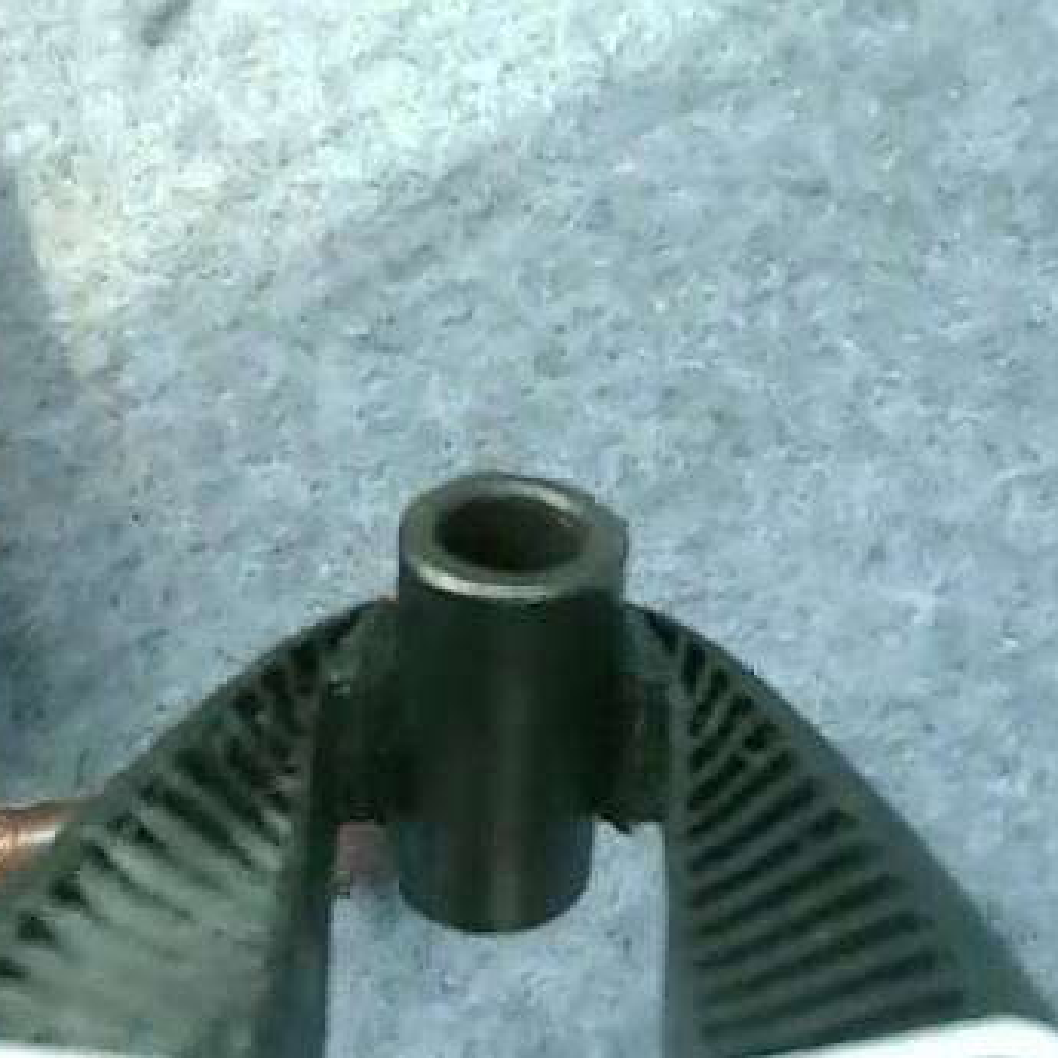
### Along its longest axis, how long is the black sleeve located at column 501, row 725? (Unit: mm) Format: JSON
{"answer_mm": 39}

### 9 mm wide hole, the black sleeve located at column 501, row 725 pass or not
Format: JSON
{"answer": false}

